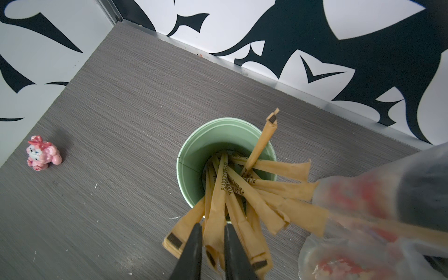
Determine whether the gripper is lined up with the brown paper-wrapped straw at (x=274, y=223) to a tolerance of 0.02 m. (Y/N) N
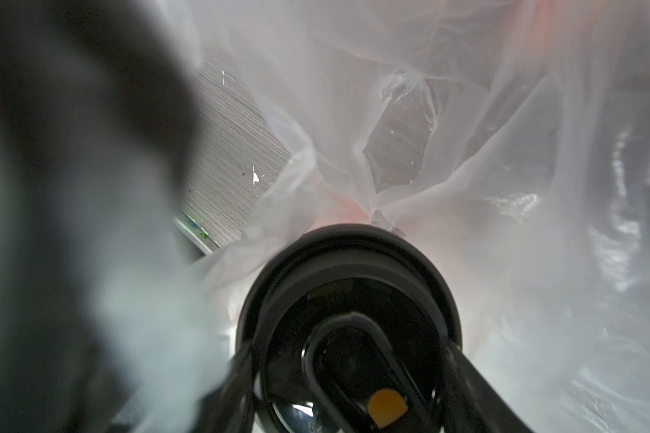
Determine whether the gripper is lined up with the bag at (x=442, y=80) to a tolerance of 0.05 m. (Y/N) N
